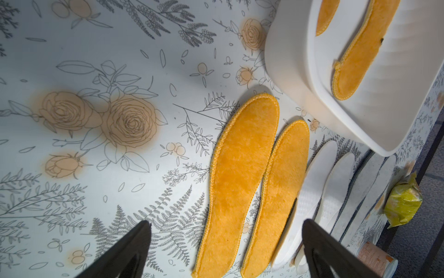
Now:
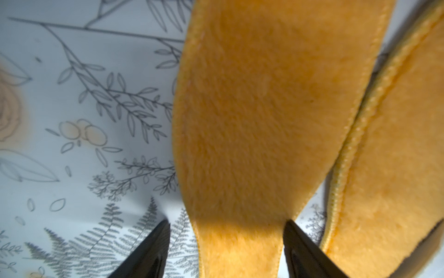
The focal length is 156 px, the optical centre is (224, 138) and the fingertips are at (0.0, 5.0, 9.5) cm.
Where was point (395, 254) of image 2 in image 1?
[283, 216]
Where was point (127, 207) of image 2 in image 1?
[176, 191]
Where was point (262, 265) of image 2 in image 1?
[236, 225]
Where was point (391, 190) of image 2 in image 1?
[281, 183]
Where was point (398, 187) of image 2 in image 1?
[282, 182]
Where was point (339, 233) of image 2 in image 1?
[265, 205]
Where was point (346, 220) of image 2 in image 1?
[268, 197]
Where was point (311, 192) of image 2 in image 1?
[257, 183]
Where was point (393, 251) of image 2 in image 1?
[283, 214]
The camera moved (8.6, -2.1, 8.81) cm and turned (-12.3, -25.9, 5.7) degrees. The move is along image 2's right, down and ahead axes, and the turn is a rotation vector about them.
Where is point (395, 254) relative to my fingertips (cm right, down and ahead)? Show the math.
In image 1: (283, 216)
Lens distortion: small
Without the rotation = (283, 216) rotated by (12.3, 25.9, -5.7) degrees = (386, 185)
Shift in y = 185 - 254 = -69 px
Pixels from centre = 185 - 138 = 47 px
Depth = (focal length * move down - pixels from centre * move ahead) / shift = (156 * (-2.1) - 47 * 8.81) / (-69) = (-327.6 - 414.07) / (-69) = -741.67 / (-69) = 10.7 cm
Right of the camera: about 11.8 cm
Down from the camera: about 7.5 cm
From the fingertips = (right, down, depth) - fingertips = (11.8, 7.5, 10.7) - (0.0, 5.0, 9.5) = (11.8, 2.5, 1.2) cm
Between the fingers? no
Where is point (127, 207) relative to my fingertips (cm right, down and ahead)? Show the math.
In image 1: (176, 191)
Lens distortion: small
Without the rotation = (176, 191) rotated by (12.3, 25.9, -5.7) degrees = (252, 155)
Shift in x = 252 - 127 = 125 px
Pixels from centre = 252 - 224 = 28 px
Depth = (focal length * move right - pixels from centre * move ahead) / shift = (156 * 8.6 - 28 * 8.81) / 125 = (1341.6 - 246.68) / 125 = 1094.92 / 125 = 8.8 cm
Right of the camera: about -5.4 cm
Down from the camera: about 3.7 cm
From the fingertips = (right, down, depth) - fingertips = (-5.4, 3.7, 8.8) - (0.0, 5.0, 9.5) = (-5.4, -1.3, -0.7) cm
Between the fingers? no
